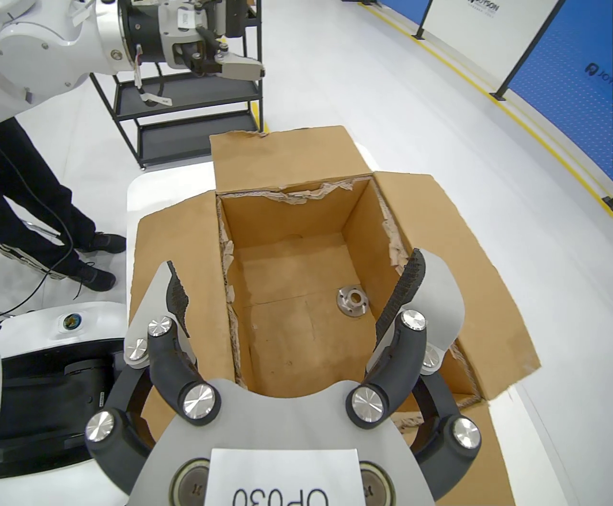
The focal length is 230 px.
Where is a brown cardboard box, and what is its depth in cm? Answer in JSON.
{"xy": [262, 336], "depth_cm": 38.3}
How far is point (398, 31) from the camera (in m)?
2.679
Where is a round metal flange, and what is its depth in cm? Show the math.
Position in the image: (352, 301)
Edge pixels: (337, 301), (368, 301)
Size in the image = 368 − 337 = 31 px
Actual size ≈ 5.7 cm
Depth = focal length × actual size / size in the image = 230 × 5.7 / 31 = 42.3 cm
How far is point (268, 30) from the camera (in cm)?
242.8
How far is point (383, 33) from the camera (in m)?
2.605
